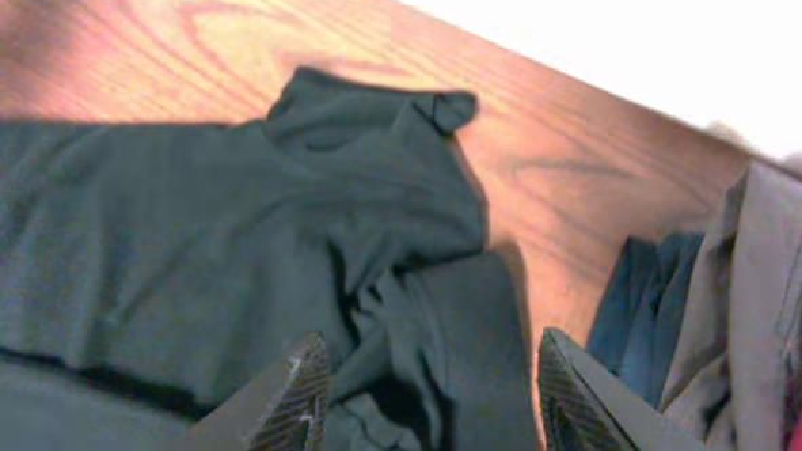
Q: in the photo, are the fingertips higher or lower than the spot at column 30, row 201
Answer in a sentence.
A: The fingertips are lower in the photo.
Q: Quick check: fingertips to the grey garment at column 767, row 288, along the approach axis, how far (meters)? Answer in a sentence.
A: Measured along the approach axis, the fingertips are short of the grey garment at column 767, row 288 by 0.121 m.
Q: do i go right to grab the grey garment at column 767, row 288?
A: yes
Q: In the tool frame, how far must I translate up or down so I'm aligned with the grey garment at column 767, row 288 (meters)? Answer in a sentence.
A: In the gripper frame, the vertical correction needed to align with the grey garment at column 767, row 288 is 0.065 m down.
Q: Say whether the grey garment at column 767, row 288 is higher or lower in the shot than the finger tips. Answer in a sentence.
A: The grey garment at column 767, row 288 is higher in the shot.
